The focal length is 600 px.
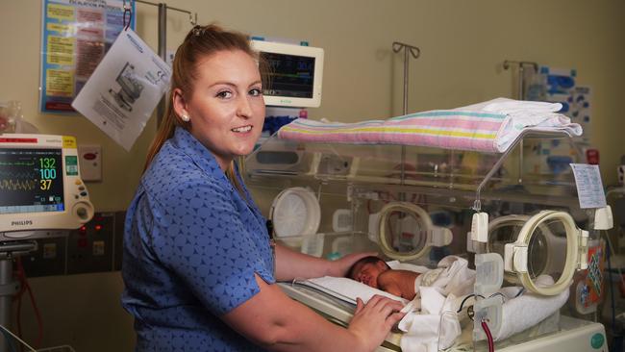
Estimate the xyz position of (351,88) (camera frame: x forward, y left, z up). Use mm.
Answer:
(2896, -189, 426)

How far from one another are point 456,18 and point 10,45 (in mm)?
2201

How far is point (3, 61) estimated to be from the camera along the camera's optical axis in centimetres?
209

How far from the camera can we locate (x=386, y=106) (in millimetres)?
3033

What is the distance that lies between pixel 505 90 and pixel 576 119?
1.88 ft

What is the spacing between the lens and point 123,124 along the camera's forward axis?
2.23 meters

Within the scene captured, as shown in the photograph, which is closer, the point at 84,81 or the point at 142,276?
the point at 142,276

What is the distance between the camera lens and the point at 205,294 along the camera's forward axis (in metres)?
1.09

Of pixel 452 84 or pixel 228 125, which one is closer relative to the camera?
pixel 228 125

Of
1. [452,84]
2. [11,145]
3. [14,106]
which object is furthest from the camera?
[452,84]

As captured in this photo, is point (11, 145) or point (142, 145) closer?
point (11, 145)

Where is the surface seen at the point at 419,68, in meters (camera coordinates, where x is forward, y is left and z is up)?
(3.12, -0.56, 0.56)

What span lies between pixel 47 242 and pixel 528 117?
1.70m

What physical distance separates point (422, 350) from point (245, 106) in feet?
2.18

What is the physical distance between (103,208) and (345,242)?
94cm

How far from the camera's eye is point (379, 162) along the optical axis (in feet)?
7.02

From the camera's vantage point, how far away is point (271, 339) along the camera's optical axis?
3.76 ft

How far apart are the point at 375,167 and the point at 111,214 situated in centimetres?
103

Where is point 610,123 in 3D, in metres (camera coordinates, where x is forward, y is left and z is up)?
(3.84, -1.91, 0.34)

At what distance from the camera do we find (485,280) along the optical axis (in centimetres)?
132

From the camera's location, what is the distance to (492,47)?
3395 mm

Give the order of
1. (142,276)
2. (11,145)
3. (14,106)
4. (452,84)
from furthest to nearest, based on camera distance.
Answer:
(452,84), (14,106), (11,145), (142,276)

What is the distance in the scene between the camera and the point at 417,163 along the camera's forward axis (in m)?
2.22
